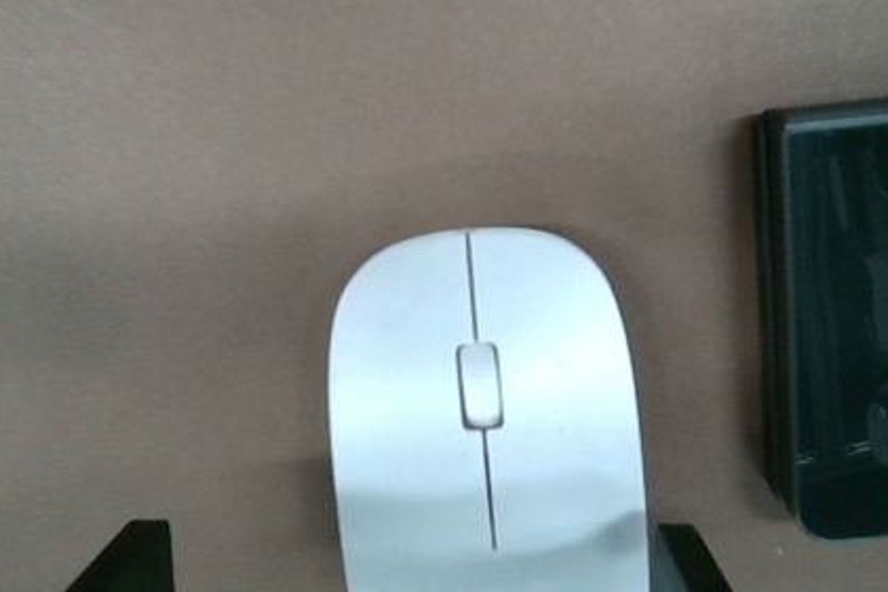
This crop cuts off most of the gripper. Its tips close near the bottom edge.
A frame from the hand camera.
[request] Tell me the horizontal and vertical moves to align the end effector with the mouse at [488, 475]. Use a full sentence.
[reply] The sideways and vertical offset from the gripper's axis to the mouse at [488, 475] is 0.015 m to the right and 0.027 m up.
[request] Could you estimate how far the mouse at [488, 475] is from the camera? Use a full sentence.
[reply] The distance from the camera to the mouse at [488, 475] is 0.142 m.
